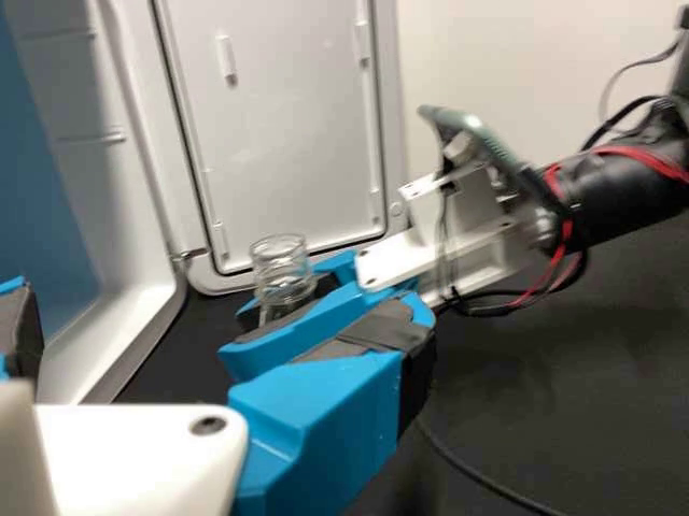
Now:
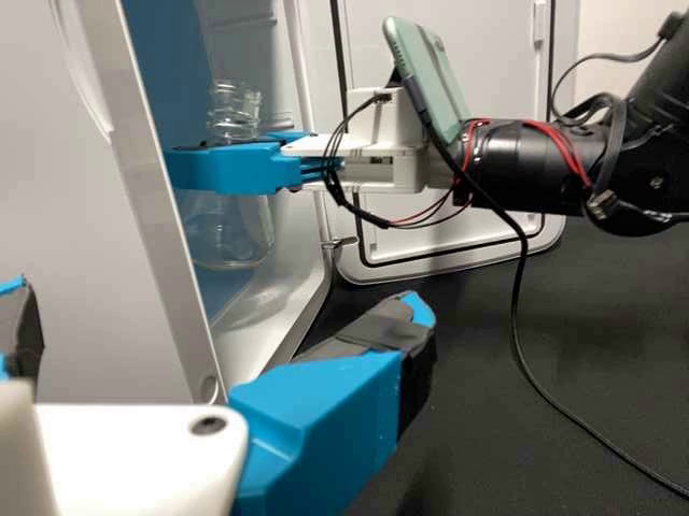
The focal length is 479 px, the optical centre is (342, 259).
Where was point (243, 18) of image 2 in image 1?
[59, 31]
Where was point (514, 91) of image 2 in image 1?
[346, 106]
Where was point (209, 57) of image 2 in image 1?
[25, 70]
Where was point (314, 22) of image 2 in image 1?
[137, 36]
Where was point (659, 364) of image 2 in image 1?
[463, 346]
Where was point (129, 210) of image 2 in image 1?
out of view
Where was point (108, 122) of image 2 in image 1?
out of view
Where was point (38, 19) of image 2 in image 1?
out of view
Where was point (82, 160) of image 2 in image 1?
out of view
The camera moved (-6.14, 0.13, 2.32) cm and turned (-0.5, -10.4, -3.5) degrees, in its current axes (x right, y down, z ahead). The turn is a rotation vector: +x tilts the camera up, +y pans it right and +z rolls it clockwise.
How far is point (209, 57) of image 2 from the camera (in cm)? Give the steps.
In image 1: (25, 70)
Lens distortion: too large to triangulate
Depth by eye ~ 42.8 cm
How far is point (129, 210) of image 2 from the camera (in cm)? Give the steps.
In image 1: out of view, so can't triangulate
Depth by eye ~ 22.1 cm
